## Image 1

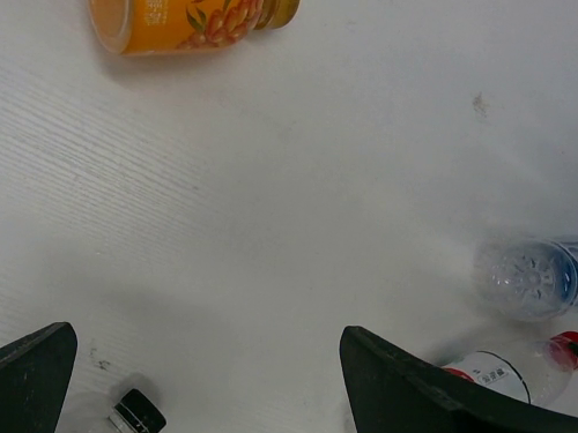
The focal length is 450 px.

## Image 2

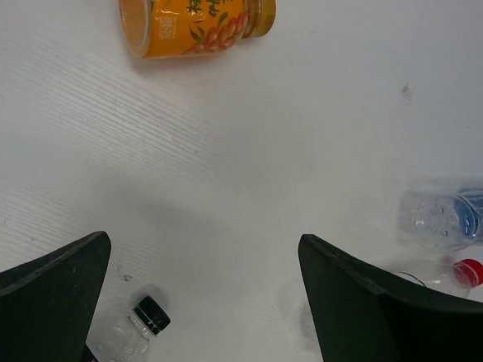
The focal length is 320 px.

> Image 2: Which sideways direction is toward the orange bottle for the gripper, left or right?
left
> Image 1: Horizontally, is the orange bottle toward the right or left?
left
